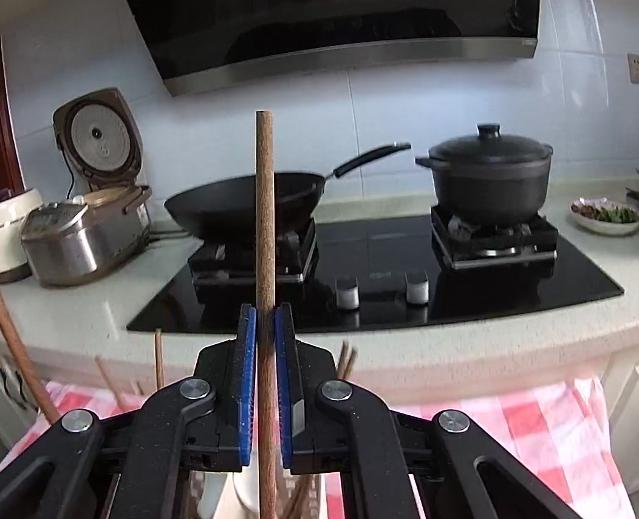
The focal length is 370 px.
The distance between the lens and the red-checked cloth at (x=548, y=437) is 14.3 inches.
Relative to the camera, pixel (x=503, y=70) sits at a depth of 31.0 inches.
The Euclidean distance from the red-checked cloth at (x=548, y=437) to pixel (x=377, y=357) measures 10.0 inches.
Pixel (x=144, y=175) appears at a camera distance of 38.4 inches.
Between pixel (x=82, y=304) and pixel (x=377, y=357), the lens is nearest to pixel (x=377, y=357).
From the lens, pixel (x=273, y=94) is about 33.9 inches away.
